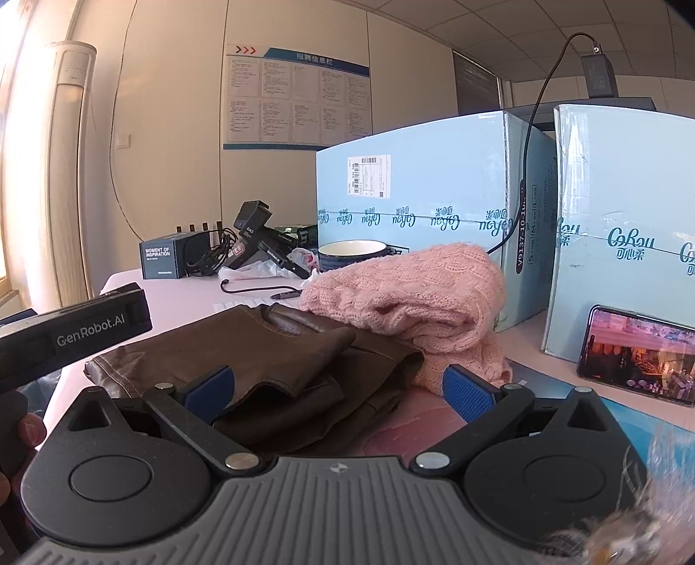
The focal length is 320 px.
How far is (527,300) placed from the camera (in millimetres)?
404

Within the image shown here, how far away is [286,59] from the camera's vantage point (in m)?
1.87

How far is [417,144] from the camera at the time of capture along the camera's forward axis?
1.433 ft

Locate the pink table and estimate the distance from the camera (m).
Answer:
(183,300), 0.551 m

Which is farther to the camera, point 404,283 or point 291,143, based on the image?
point 291,143

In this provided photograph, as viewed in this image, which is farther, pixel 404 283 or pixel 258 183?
pixel 258 183

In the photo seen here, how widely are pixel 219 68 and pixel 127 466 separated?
90.41 inches

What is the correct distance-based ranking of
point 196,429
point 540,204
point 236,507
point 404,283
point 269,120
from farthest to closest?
point 269,120
point 540,204
point 404,283
point 196,429
point 236,507

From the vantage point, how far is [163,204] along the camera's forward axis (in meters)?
1.70

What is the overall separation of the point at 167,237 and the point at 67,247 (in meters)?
0.85

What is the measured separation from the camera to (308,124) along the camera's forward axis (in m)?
2.09

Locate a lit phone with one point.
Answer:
[639, 357]

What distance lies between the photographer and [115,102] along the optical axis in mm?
1364

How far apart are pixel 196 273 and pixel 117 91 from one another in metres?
1.62

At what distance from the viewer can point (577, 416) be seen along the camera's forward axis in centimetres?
6.9

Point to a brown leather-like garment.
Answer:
(278,361)

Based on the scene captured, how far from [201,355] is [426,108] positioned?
310.4 cm

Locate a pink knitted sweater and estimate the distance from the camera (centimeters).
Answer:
(413, 296), 26.6 centimeters

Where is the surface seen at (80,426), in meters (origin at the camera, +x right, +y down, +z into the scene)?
(-0.068, 0.036, 0.060)

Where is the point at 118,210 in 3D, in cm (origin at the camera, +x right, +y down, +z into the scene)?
(-127.6, -46.3, 155.1)

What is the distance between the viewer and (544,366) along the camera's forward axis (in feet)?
0.94
